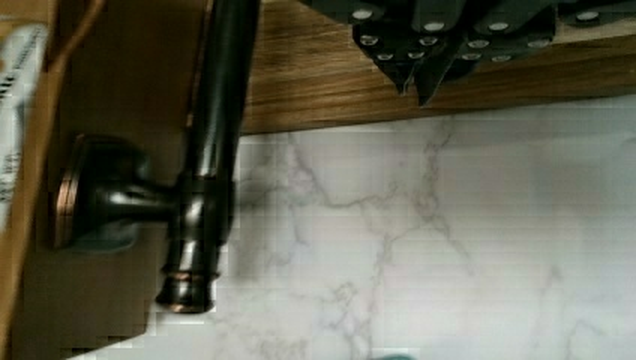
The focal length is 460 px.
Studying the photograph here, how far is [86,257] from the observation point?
0.207 meters

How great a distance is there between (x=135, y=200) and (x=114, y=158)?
2.2 cm

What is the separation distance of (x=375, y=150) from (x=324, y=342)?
4.40 inches

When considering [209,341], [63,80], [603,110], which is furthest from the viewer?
[209,341]

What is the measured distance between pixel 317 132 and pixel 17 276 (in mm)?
164

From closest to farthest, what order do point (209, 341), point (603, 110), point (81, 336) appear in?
point (81, 336) < point (603, 110) < point (209, 341)

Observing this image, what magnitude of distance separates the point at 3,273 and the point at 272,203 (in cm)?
13.8

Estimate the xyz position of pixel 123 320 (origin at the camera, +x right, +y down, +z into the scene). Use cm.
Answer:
(-10.4, 7.5, 24.1)

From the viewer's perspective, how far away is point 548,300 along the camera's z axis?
0.235 m

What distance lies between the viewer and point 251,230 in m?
0.278

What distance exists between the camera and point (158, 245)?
0.263 meters

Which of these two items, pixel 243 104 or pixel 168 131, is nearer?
pixel 243 104

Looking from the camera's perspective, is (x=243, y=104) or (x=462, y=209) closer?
(x=243, y=104)

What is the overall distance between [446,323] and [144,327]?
0.544ft

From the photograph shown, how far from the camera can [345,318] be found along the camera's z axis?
0.846 feet

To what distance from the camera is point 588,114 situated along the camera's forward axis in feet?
0.794

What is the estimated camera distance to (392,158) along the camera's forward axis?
0.865 feet

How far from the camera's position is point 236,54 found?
203mm

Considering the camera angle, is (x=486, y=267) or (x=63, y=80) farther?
(x=486, y=267)

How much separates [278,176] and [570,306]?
17.1 centimetres

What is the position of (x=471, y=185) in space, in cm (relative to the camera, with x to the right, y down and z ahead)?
(8.0, 0.6, 25.2)

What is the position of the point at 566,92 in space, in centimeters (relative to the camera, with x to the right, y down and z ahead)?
(12.2, -4.2, 23.6)

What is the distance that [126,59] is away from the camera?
0.716 ft
